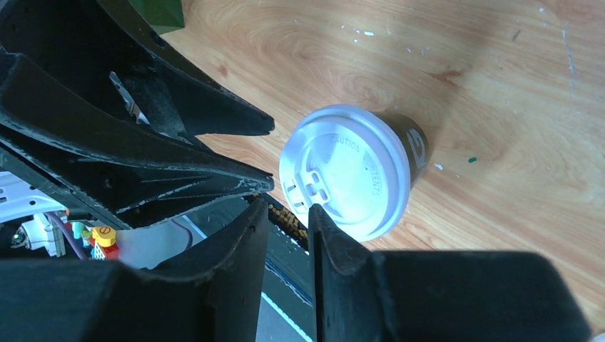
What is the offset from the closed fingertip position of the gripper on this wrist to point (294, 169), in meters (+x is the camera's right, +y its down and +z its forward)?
(0.003, -0.018, 0.054)

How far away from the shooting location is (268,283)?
16.82 inches

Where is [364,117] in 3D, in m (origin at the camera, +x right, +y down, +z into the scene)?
(0.036, -0.029, 0.172)

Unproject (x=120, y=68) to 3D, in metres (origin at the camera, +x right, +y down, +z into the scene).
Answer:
(-0.088, -0.050, 0.150)

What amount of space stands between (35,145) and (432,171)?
250 millimetres

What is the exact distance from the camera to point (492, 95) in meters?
0.21

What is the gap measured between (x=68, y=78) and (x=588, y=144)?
283 mm

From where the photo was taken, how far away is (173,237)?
22.93 inches

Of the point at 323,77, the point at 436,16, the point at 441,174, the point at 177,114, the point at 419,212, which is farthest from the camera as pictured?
the point at 323,77

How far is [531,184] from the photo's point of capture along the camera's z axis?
8.36 inches

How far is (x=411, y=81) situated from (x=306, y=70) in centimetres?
10.6

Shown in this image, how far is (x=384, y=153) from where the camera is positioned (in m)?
0.17

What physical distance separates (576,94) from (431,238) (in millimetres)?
145

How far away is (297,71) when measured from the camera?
313 mm

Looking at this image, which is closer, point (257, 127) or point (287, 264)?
point (257, 127)

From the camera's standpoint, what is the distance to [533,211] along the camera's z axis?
21.6 cm

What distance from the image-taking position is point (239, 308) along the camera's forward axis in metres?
0.08

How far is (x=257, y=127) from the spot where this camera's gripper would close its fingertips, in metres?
0.07

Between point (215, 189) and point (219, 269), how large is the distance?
0.10 meters

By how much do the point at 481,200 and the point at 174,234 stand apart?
20.26 inches

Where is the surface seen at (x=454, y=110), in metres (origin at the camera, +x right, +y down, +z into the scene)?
(0.118, -0.045, 0.232)

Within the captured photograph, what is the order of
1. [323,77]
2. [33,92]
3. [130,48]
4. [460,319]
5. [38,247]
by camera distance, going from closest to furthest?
[460,319] < [33,92] < [130,48] < [323,77] < [38,247]

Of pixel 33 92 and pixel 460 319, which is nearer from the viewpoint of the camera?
pixel 460 319

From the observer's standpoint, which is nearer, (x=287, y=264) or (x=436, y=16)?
(x=436, y=16)

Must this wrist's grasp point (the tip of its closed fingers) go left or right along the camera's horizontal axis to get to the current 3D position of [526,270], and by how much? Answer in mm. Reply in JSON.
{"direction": "right", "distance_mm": 31}

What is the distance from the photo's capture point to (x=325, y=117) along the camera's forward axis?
0.606 ft

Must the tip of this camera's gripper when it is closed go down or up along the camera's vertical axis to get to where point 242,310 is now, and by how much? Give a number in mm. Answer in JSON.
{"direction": "down", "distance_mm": 23}
